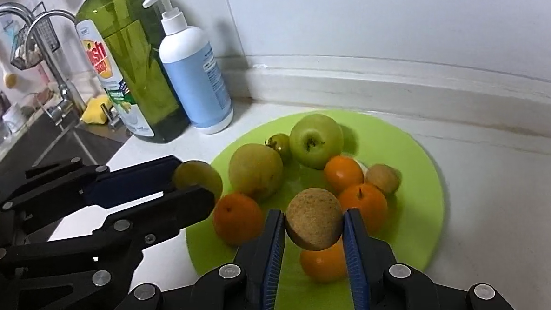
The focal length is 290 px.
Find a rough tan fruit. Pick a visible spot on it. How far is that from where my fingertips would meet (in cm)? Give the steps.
Where the fingertips would meet: pixel (315, 218), depth ≈ 12.9 cm
Rough tan fruit: pixel (314, 222), depth ≈ 11.1 cm
Forward = object depth − fingertip depth = 11.1 − 12.9 = -1.8 cm
Right of the fingertips ≈ -0.1 cm
Down from the fingertips ≈ -0.4 cm
Straight-line distance = √(forward² + right² + down²) = √((-1.8)² + (-0.1)² + (-0.4)²) = 1.8 cm
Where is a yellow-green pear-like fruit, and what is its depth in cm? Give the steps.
Pixel: (256, 170)
Edge pixels: (228, 165), (283, 174)
Apparent size = √((283 − 228)² + (174 − 165)²) = 56 px
Physical size ≈ 4.9 cm
Depth = focal length × physical size / apparent size = 290 × 4.9 / 56 = 25.4 cm
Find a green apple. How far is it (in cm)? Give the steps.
Pixel: (315, 140)
Edge pixels: (294, 159), (336, 122)
Apparent size = √((336 − 294)² + (159 − 122)²) = 56 px
Physical size ≈ 4.9 cm
Depth = focal length × physical size / apparent size = 290 × 4.9 / 56 = 25.4 cm
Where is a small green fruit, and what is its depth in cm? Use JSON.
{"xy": [277, 142], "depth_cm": 27.1}
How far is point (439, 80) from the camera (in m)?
0.28
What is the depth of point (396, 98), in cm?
30.6
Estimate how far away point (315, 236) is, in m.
0.11
